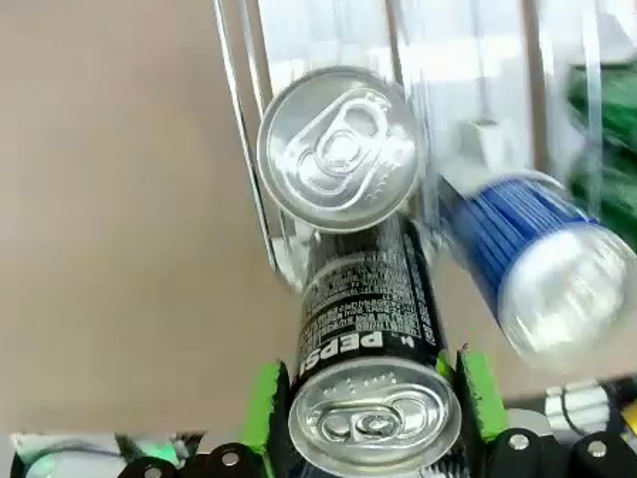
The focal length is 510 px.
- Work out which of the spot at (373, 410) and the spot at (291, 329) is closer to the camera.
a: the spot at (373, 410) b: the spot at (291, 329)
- a
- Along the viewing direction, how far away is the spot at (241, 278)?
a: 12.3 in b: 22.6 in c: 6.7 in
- a
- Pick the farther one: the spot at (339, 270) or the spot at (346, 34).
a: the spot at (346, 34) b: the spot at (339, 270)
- a
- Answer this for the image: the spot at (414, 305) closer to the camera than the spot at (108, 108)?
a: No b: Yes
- b
